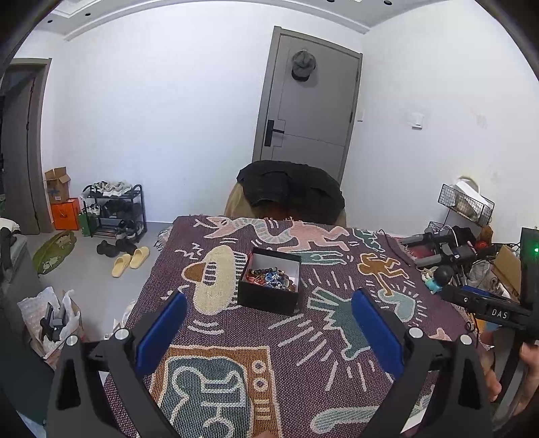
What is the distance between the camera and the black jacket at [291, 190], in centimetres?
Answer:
Depth: 86 centimetres.
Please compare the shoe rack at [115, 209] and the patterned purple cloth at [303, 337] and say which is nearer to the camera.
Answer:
the patterned purple cloth
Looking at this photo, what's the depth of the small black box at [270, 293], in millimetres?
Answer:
335 millimetres, roughly.
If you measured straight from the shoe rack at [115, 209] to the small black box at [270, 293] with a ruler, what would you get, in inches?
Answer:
approx 74 inches
